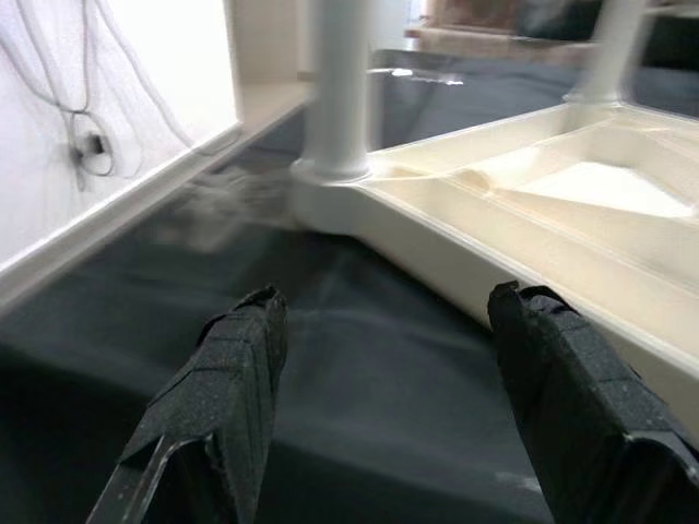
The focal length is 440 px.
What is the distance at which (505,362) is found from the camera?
0.306 feet

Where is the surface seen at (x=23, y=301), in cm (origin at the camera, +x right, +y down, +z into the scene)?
(-15.5, 2.1, 21.0)

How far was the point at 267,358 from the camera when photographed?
0.282ft

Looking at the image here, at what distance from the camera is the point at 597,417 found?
6.2 centimetres

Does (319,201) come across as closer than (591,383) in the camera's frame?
No

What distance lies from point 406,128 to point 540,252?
0.870ft

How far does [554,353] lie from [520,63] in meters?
0.789

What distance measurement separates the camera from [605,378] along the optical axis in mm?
65

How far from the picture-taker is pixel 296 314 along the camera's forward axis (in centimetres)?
20.9

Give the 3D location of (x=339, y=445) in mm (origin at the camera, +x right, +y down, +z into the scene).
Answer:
(-3, 65, 152)

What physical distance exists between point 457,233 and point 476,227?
0.110ft

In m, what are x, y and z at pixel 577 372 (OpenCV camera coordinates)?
(0.035, 0.018, 0.067)

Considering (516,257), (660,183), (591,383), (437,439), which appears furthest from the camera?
(660,183)

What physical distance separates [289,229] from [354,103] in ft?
0.280

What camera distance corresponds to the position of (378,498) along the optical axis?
0.456 feet

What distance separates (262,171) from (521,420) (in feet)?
0.977

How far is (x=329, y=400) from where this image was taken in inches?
6.61

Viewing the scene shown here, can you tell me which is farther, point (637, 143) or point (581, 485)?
point (637, 143)

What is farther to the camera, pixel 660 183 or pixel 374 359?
pixel 660 183

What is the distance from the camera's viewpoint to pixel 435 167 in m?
0.311

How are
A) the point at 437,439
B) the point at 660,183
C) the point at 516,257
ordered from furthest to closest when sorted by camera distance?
the point at 660,183 > the point at 516,257 > the point at 437,439

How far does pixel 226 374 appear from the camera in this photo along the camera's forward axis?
2.73 inches

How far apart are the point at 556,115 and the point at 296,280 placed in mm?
318
